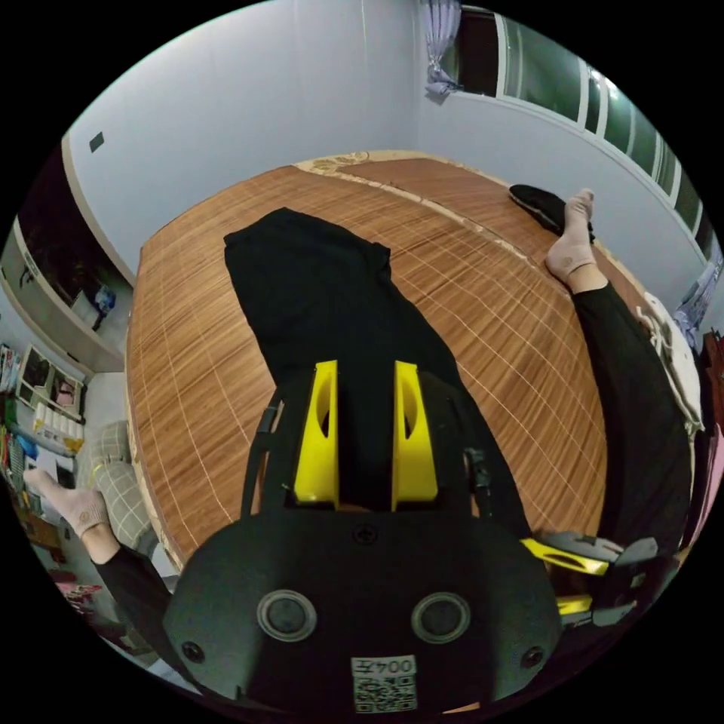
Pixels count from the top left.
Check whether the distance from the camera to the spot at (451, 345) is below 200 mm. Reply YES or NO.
NO
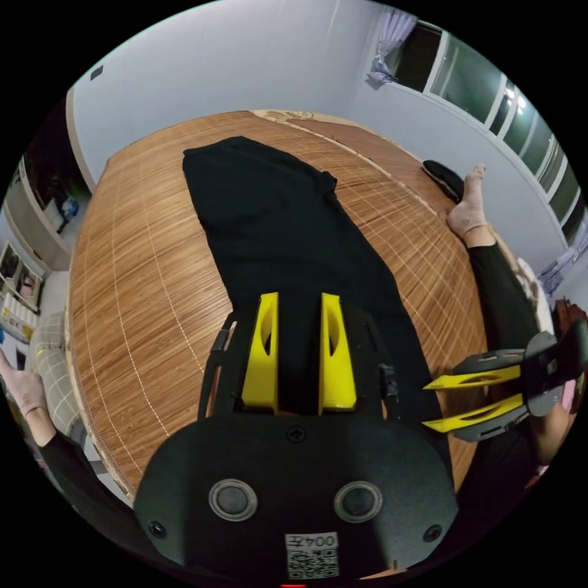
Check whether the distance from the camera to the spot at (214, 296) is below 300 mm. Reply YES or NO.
YES
